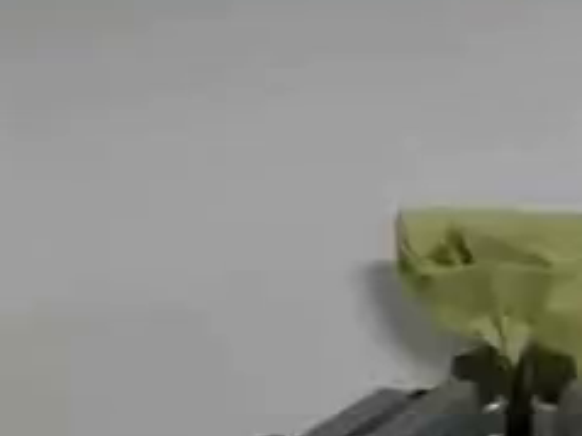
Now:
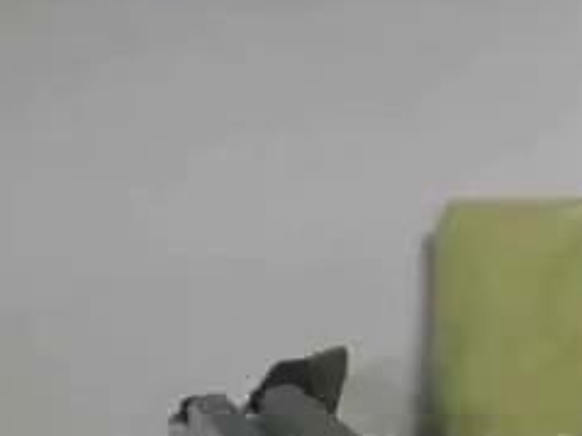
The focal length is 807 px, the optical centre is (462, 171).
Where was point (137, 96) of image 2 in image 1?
[276, 97]
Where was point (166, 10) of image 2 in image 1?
[288, 19]
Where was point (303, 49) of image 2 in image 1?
[422, 53]
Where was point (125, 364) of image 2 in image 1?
[313, 339]
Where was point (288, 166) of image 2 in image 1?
[429, 161]
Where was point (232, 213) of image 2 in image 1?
[385, 204]
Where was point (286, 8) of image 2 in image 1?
[399, 15]
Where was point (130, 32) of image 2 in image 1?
[258, 40]
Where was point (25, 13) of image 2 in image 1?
[159, 23]
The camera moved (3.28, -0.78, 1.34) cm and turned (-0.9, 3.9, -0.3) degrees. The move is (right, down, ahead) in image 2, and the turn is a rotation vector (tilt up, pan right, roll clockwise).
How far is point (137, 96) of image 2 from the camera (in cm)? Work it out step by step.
In image 1: (276, 97)
Lens distortion: small
With the camera's turn undone = (276, 97) rotated by (0.9, -3.9, 0.3) degrees = (217, 82)
Parallax in x = 217 − 137 = 80 px
Pixels from centre = 217 − 462 = -245 px
Depth = (focal length × move right − pixels from centre × move ahead) ÷ parallax = (807 × 3.28 − (-245) × 1.34) ÷ 80 = (2646.96 − (-328.3)) ÷ 80 = 2975.26 ÷ 80 = 37.2 cm
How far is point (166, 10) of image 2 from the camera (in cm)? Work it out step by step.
In image 1: (288, 19)
Lens distortion: small
With the camera's turn undone = (288, 19) rotated by (0.9, -3.9, 0.3) degrees = (230, 2)
Parallax in x = 230 − 166 = 64 px
Pixels from centre = 230 − 462 = -232 px
Depth = (focal length × move right − pixels from centre × move ahead) ÷ parallax = (807 × 3.28 − (-232) × 1.34) ÷ 64 = (2646.96 − (-310.88)) ÷ 64 = 2957.84 ÷ 64 = 46.2 cm
